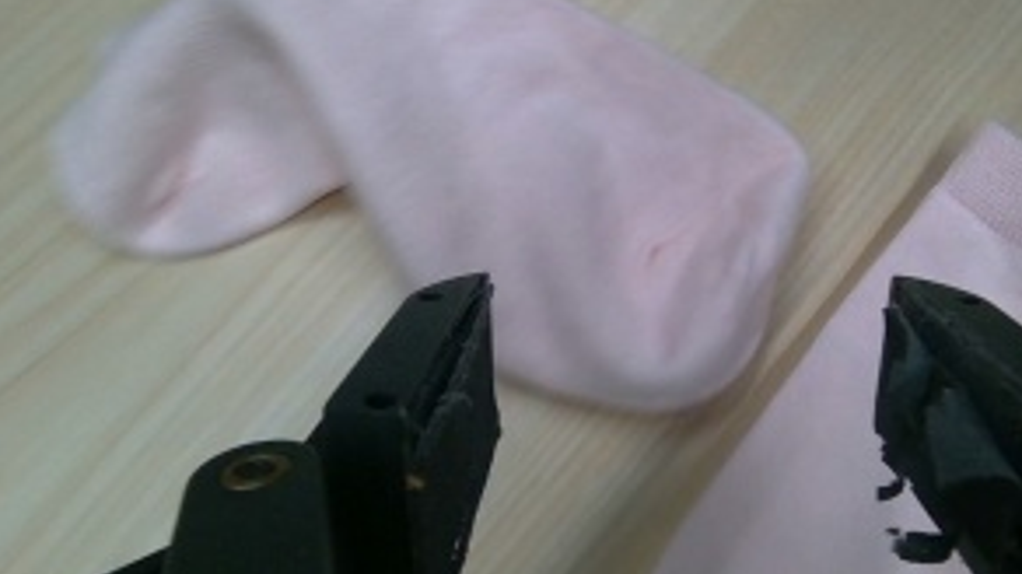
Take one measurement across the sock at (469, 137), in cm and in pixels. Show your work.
Real size ~ 16.4 cm
Opposite edges: (142, 28), (789, 244)
Size in the image = sqrt((789 - 142)**2 + (244 - 28)**2) = 682 px
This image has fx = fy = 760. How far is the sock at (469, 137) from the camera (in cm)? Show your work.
Depth = focal length * real size / size in the image = 760 * 16.4 / 682 = 18.3 cm
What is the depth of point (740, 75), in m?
0.180
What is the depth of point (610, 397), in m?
0.155
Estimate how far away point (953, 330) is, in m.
0.084
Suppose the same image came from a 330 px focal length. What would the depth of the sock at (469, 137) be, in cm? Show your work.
Depth = focal length * real size / size in the image = 330 * 16.4 / 682 = 7.9 cm
